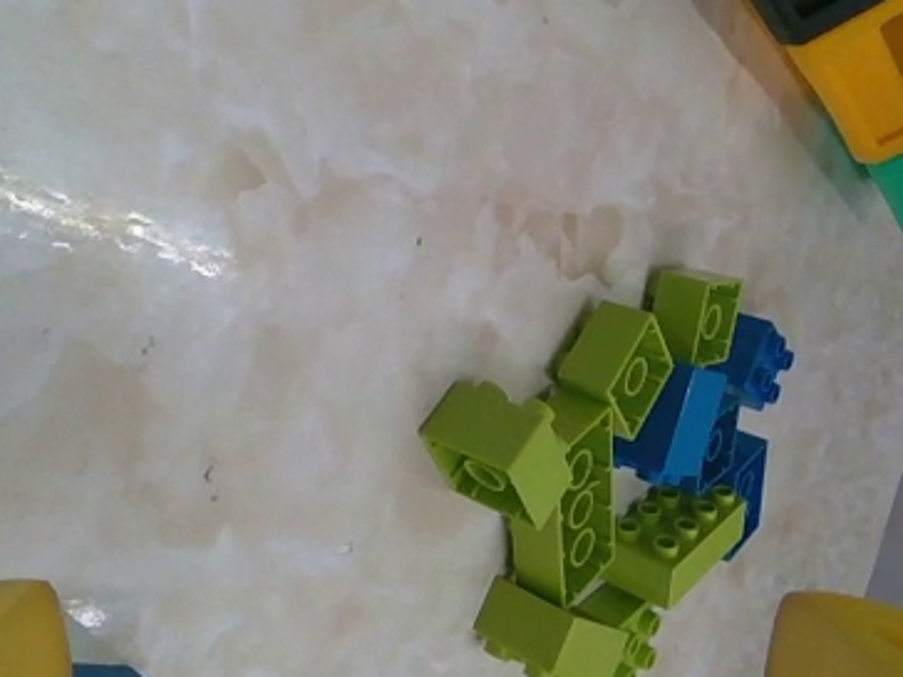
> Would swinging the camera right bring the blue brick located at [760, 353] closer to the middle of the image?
Yes
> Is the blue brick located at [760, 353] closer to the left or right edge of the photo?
Right
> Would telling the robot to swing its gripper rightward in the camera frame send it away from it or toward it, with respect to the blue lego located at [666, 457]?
Toward it
